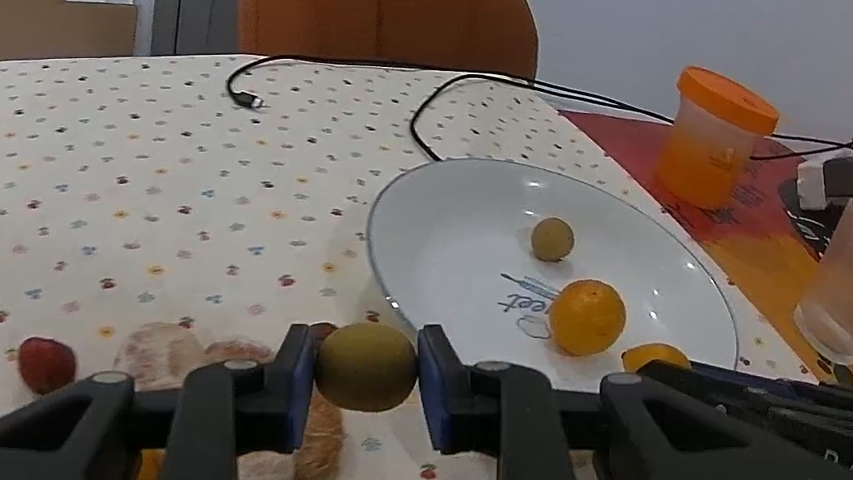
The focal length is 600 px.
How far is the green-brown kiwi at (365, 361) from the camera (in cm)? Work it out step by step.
Actual size ≈ 2.1 cm
Edges: (365, 322), (365, 411)
Size in pixels = 411 - 322 = 89 px
Depth = focal length · actual size / size in pixels = 600 · 2.1 / 89 = 14.2 cm
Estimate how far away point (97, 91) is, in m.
0.423
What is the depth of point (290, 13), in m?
0.581
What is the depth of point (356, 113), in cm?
47.7
